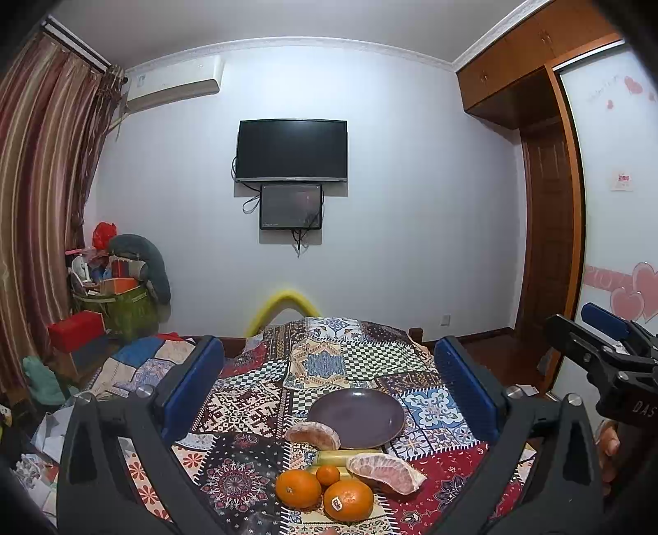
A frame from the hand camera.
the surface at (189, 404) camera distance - 7.2 cm
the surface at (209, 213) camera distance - 154.8 cm
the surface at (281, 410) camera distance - 47.0 cm
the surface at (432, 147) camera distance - 167.5 cm
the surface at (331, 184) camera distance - 162.9 cm
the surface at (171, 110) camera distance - 138.7 cm
